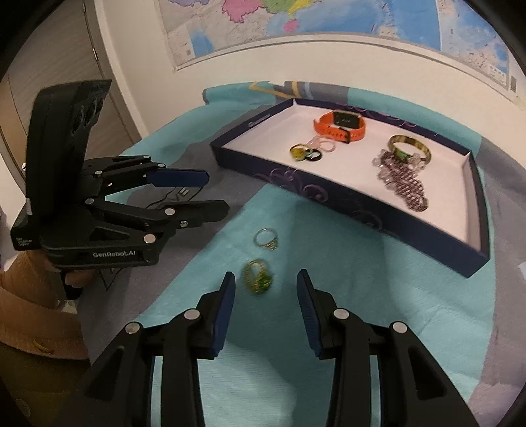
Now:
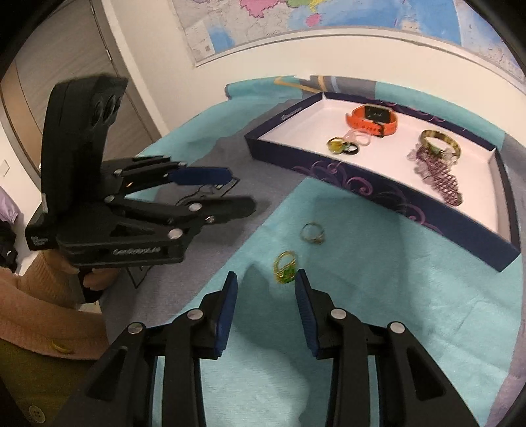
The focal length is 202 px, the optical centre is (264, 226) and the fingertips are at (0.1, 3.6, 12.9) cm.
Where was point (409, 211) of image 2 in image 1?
[366, 218]
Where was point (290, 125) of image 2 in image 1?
[257, 132]
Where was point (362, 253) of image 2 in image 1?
[314, 259]
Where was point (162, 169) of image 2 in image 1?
[140, 171]
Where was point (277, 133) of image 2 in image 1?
[242, 141]
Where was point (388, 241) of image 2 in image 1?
[341, 247]
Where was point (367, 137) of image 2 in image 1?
[332, 143]
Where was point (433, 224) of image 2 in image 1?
[391, 230]
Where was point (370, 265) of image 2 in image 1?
[321, 272]
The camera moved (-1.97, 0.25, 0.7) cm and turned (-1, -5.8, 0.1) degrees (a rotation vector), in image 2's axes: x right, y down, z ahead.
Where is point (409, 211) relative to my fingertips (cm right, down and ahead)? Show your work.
Match in image 1: (366, 218)
Lens distortion: too large to triangulate
Depth by eye ≈ 12.7 cm
Right of the camera ≈ 11.3 cm
Down from the camera ≈ -1.2 cm
From the fingertips = (right, down, depth) - fingertips = (11.3, -1.2, 12.7) - (0.1, 3.6, 12.9) = (11.2, -4.8, -0.2) cm
Would the fingertips close on that exact spot? no
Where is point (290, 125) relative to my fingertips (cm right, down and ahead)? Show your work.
Match in image 1: (257, 132)
Lens distortion: too large to triangulate
Depth by eye ≈ 25.5 cm
Right of the camera ≈ 3.7 cm
Down from the camera ≈ -14.2 cm
From the fingertips = (right, down, depth) - fingertips = (3.7, -14.2, 25.5) - (0.1, 3.6, 12.9) = (3.6, -17.8, 12.6) cm
Would the fingertips close on that exact spot? no
